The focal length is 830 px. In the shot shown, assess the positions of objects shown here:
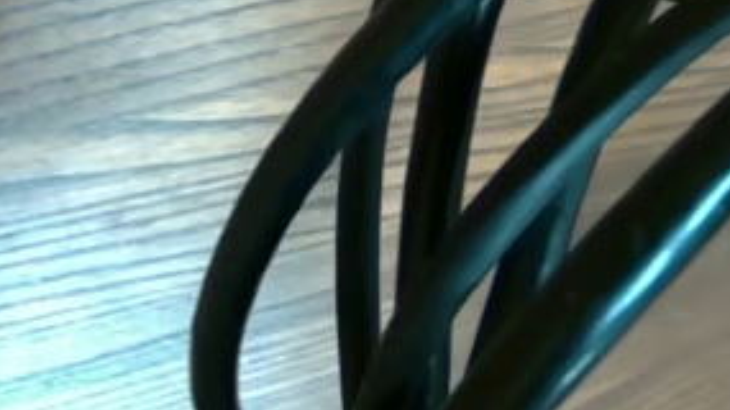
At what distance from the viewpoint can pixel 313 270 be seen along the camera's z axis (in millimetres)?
283

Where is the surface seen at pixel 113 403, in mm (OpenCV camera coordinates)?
(-79, 63, 270)

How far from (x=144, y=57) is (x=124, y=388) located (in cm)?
10.7

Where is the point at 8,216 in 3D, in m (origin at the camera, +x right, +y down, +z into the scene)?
(-0.097, 0.003, 0.232)

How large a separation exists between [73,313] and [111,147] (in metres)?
0.053

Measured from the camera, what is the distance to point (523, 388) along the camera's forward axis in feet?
0.203

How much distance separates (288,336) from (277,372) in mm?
14

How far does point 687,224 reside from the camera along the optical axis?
0.201 ft

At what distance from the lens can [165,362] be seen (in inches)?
10.73

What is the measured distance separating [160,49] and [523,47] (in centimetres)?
12.3

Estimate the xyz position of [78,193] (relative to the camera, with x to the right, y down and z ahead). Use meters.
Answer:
(-0.080, -0.003, 0.238)

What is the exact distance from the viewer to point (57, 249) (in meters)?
0.242

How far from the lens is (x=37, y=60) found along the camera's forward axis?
0.219 m

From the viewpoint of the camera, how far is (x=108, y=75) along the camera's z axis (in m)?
0.228

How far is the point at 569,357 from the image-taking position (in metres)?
0.062

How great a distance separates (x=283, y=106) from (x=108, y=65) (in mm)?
52

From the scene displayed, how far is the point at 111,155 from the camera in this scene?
0.238 meters
